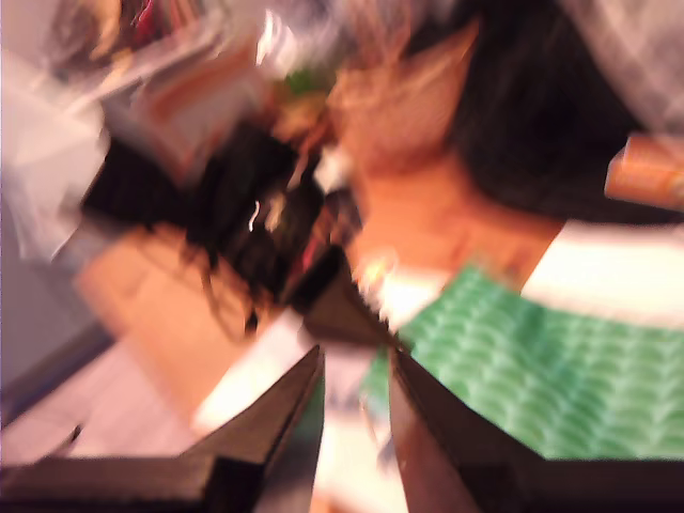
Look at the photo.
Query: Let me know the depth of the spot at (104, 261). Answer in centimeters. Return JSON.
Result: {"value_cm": 87.4}
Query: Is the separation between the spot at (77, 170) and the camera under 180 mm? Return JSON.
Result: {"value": false}
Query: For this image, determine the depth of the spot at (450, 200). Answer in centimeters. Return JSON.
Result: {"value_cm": 59.4}
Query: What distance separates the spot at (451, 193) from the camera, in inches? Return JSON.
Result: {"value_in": 23.8}
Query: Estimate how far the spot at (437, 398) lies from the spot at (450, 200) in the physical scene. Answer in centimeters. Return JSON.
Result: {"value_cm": 51.6}
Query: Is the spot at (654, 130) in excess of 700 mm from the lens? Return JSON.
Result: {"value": false}
